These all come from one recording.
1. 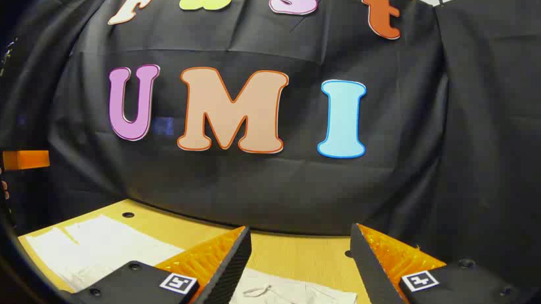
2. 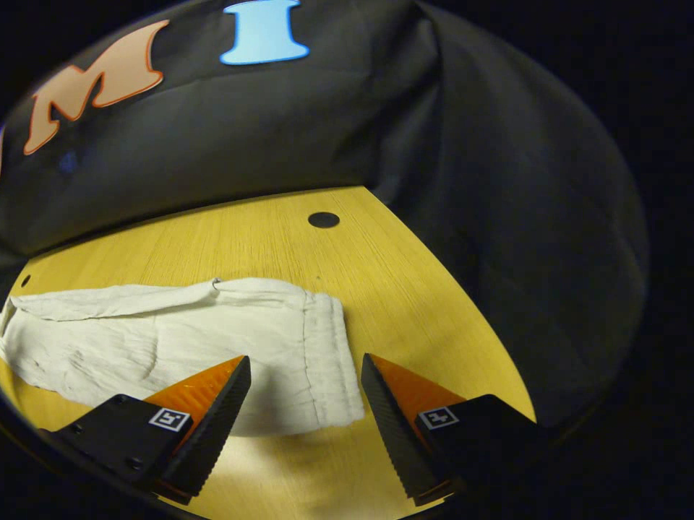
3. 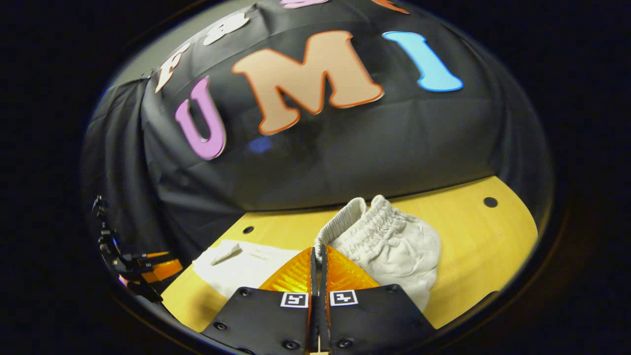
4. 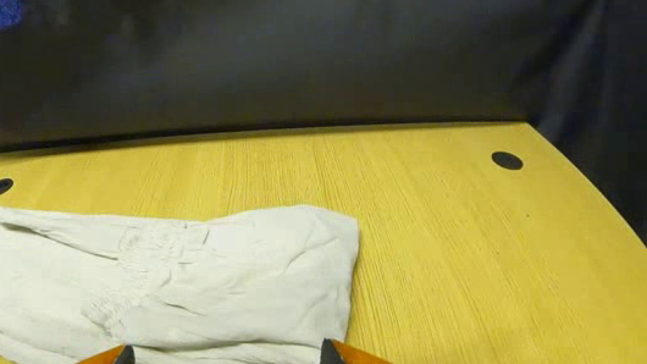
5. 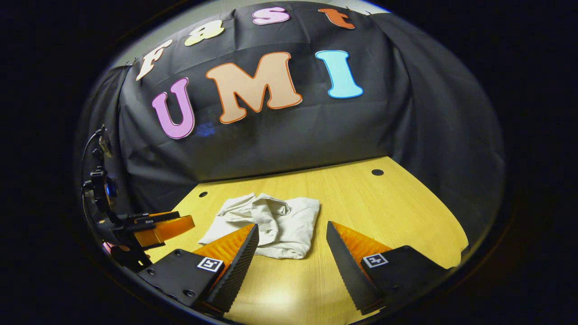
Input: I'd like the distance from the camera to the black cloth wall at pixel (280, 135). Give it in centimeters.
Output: 59.5
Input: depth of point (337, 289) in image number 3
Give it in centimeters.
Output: 7.0
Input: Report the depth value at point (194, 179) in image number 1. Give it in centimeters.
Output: 69.5
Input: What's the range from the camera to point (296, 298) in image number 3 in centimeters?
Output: 5.6
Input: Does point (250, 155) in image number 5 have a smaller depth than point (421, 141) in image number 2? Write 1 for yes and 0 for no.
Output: 0
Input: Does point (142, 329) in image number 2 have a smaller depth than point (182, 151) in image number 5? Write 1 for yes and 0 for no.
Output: 1
